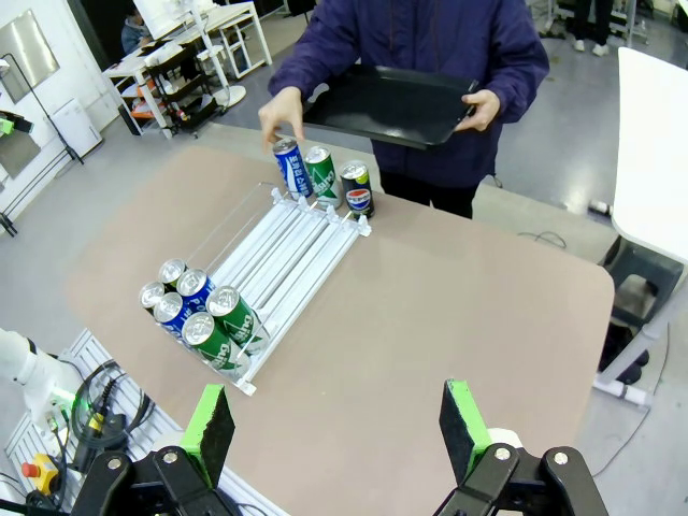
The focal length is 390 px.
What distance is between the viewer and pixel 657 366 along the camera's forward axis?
1.238m

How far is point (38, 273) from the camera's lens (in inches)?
92.86

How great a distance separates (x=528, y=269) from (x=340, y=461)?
0.441 metres

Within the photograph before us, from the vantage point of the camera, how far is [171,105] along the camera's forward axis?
271.3 cm

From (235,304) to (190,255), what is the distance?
349mm

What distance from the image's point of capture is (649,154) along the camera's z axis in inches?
29.60

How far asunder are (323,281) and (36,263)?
118.27 inches

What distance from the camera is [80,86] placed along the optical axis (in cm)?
308.8

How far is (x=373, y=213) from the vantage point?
0.775 m

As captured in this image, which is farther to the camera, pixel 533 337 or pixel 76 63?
pixel 76 63

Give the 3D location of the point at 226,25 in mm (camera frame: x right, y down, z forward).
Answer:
(-1033, -2115, 2842)

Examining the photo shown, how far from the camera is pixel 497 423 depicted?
1.626 ft

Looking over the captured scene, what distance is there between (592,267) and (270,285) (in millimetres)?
592

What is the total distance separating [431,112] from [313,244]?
337 mm

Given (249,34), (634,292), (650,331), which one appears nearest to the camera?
(650,331)

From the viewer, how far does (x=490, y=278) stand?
2.086ft

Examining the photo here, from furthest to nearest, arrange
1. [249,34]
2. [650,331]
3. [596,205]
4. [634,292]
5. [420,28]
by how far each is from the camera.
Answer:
[249,34], [596,205], [634,292], [650,331], [420,28]

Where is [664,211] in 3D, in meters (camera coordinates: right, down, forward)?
(0.702, -0.125, 0.647)

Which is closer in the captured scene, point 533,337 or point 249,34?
point 533,337

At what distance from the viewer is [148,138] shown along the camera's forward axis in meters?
3.125

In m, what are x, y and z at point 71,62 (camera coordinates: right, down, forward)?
(-2.781, -2.089, 2.877)

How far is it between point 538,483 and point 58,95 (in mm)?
4491

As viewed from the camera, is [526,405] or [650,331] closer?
[526,405]
